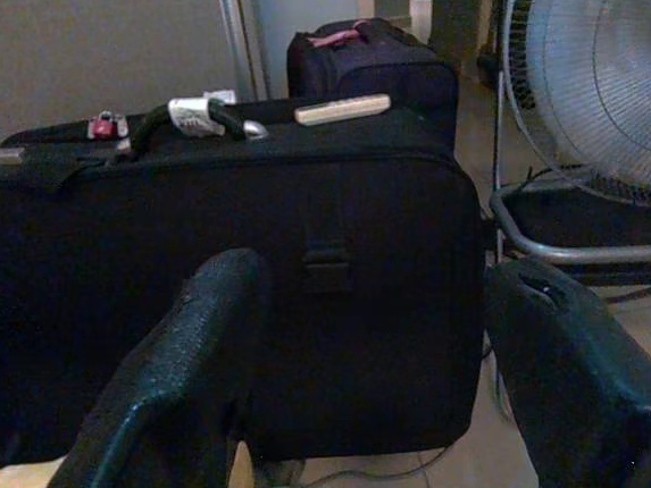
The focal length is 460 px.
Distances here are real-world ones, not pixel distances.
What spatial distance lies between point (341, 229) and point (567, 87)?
32.3cm

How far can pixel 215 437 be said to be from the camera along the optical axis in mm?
70

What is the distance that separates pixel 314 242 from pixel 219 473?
469 mm

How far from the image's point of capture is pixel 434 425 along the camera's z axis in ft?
2.493

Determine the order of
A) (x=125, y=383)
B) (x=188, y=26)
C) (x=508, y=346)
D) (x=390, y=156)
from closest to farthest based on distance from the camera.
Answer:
(x=125, y=383) → (x=508, y=346) → (x=390, y=156) → (x=188, y=26)

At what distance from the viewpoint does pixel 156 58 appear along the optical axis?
2.532 feet

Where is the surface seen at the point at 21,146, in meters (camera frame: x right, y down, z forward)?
(-0.415, -0.133, 0.641)

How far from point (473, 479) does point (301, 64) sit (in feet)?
2.593

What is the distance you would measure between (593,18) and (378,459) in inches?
29.43

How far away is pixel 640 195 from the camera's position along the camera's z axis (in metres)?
0.648

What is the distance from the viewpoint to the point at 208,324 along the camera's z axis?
2.77 inches

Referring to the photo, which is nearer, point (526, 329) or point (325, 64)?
point (526, 329)

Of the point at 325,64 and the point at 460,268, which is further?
the point at 325,64

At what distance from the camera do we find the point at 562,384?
0.069 meters

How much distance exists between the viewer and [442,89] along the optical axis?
707mm

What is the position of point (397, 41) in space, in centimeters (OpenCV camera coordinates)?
(12.5, -35.4, 80.3)

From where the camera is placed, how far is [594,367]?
62 millimetres

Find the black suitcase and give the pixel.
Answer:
[364, 345]
